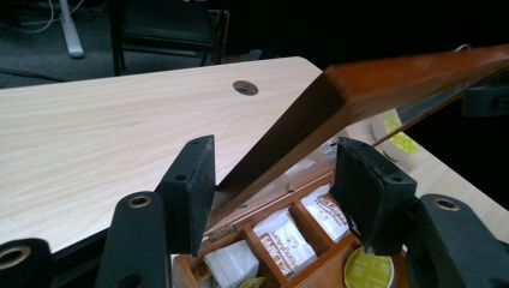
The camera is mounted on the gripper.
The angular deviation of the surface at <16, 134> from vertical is 90°.
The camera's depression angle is 42°.
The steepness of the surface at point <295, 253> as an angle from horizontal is 9°.
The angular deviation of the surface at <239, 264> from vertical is 78°.
